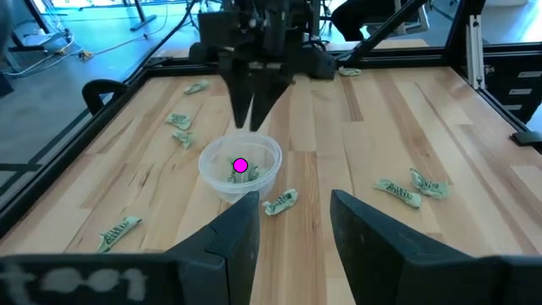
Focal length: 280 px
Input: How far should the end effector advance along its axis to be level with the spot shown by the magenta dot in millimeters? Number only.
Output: 269
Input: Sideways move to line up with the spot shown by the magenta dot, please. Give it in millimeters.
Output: left: 59
